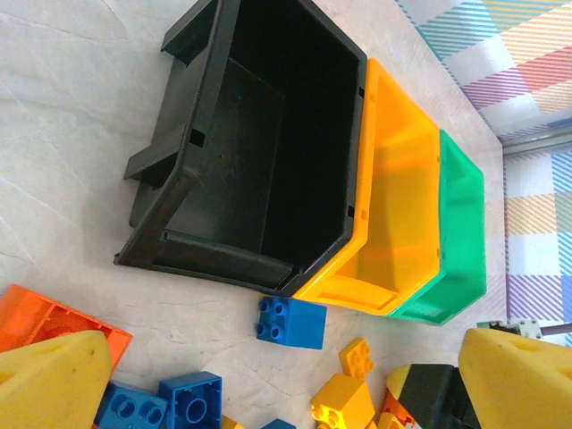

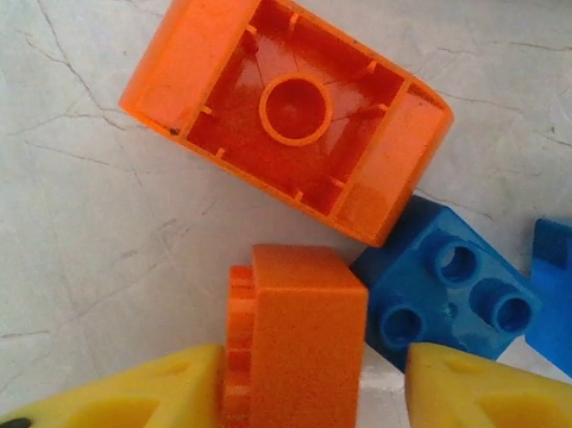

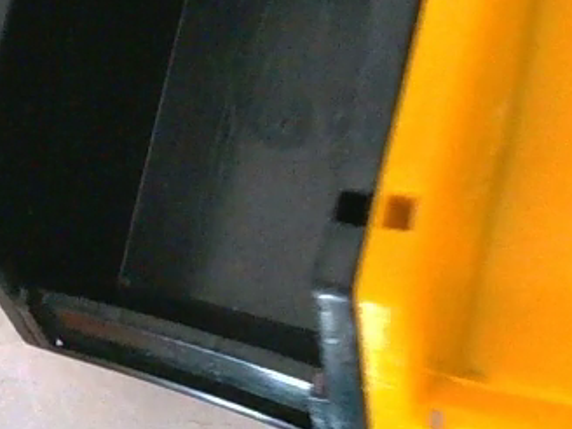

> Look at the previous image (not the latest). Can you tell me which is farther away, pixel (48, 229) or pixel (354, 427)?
Pixel (48, 229).
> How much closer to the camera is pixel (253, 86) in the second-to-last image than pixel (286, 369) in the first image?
18.7 cm.
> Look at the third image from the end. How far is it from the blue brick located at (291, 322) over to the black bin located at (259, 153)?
13.0 cm.
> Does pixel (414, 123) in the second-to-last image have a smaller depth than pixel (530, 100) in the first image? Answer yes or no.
Yes.
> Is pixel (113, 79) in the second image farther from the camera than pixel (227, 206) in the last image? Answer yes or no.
No.
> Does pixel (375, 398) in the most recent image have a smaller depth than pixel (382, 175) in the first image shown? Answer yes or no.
Yes.
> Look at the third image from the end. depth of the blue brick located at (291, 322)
24.2 cm.
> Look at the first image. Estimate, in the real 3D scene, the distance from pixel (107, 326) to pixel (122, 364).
3.8 cm.
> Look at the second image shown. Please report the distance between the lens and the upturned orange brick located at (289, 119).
8.8 cm.
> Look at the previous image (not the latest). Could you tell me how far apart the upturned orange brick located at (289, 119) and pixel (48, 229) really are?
6.0 cm.
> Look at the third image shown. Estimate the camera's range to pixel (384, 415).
15.3 cm.
